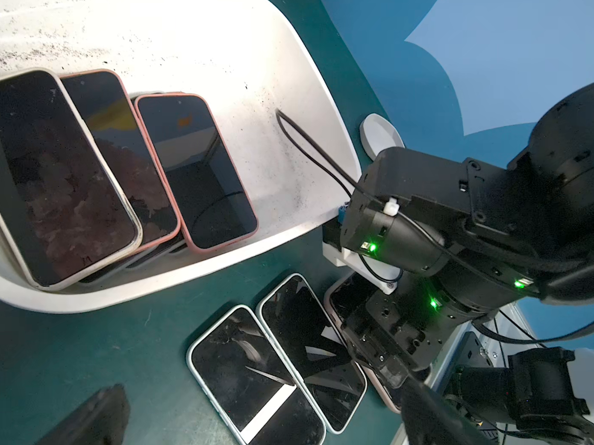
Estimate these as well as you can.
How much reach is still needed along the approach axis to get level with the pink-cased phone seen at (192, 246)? Around 5.6 in forward.
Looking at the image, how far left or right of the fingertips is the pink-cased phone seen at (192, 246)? 2.4 in left, approximately.
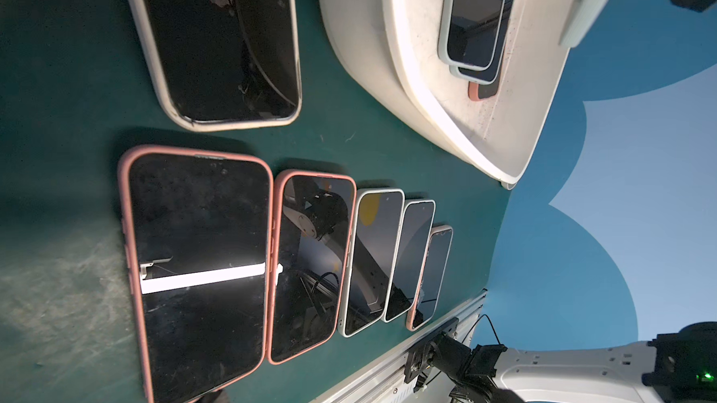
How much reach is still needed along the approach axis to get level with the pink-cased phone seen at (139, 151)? Around 2.5 in forward.
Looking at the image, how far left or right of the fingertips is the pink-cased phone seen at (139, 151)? 3.9 in left, approximately.
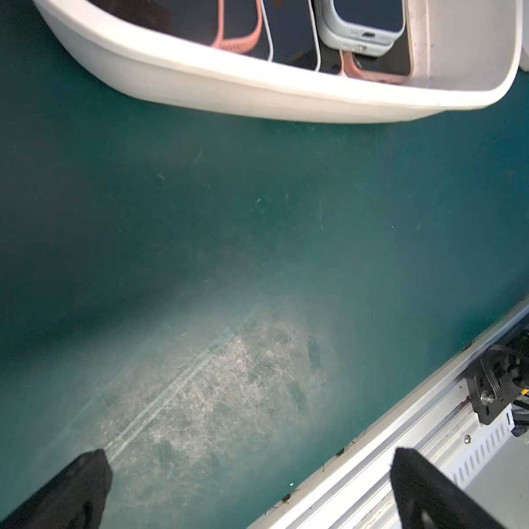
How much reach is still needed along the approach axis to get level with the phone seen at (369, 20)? Around 8.8 in forward.
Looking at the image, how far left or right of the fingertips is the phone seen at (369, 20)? 3.5 in right, approximately.
